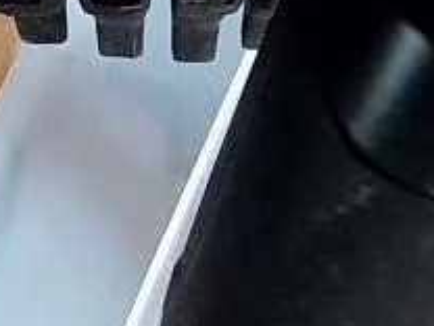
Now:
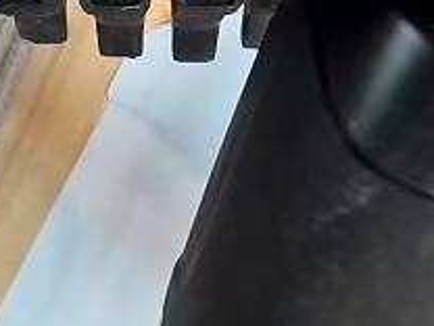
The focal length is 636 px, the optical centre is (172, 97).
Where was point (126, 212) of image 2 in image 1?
[40, 129]
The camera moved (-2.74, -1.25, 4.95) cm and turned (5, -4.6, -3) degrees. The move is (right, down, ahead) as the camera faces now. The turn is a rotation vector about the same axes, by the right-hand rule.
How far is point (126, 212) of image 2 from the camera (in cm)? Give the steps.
Same point in image 1: (40, 129)
Lens distortion: small
Corrected for the turn = (40, 129) rotated by (-5, 4.6, 3) degrees = (89, 179)
Disparity in x = 89 - 126 = -37 px
Pixels from centre = 89 - 172 = -83 px
Depth = (focal length × move right - pixels from centre × move ahead) / disparity = (636 × (-2.74) - (-83) × 4.95) / (-37) = (-1742.64 - (-410.85)) / (-37) = -1331.79 / (-37) = 36.0 cm
